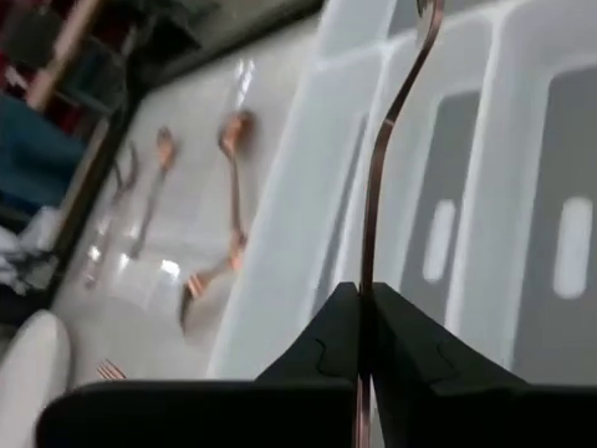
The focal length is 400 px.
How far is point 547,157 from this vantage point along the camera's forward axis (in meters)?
0.169

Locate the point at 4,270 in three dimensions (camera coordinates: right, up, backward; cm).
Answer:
(-40.3, -6.4, -57.7)

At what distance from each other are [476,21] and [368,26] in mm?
123

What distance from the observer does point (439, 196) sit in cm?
20.2

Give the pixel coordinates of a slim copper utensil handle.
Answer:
(376,178)

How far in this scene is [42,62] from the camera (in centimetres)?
328.6

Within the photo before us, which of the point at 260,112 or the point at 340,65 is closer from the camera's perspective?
the point at 340,65

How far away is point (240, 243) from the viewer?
0.324 m

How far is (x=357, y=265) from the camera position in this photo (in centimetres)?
22.5

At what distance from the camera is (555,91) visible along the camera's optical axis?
177 mm

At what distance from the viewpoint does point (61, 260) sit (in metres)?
0.602

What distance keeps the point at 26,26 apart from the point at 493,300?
4170mm

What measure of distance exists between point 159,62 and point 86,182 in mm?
232

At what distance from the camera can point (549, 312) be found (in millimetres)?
146

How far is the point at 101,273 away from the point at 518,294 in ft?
1.588

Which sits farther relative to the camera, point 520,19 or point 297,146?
point 297,146

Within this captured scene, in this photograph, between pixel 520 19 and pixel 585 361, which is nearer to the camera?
pixel 585 361

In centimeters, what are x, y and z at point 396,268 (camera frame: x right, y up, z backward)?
(5.1, -2.3, -20.4)
